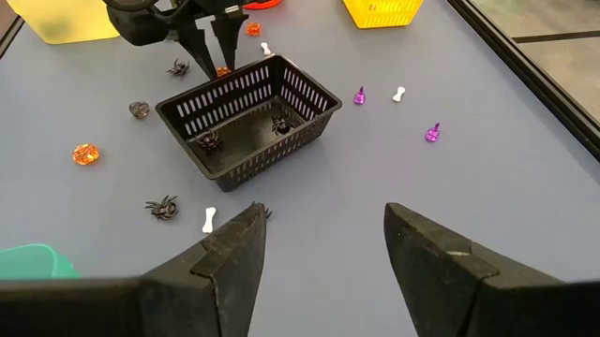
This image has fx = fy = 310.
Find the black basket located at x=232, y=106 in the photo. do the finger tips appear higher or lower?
Lower
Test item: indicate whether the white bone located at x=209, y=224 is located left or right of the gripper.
Left
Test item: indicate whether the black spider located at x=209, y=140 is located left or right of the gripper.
Left
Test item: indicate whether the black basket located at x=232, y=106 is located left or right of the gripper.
Left
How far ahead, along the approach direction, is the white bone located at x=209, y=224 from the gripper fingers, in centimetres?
~15.0 cm
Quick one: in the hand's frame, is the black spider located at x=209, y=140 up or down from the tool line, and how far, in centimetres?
Down by 3.6 cm
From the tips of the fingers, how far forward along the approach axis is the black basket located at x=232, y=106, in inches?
~10.1 in
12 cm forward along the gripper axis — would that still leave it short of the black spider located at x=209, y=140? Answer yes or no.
Yes
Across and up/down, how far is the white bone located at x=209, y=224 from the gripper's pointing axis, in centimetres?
Left by 9.2 cm and down by 9.2 cm
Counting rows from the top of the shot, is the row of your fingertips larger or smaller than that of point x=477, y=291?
Smaller
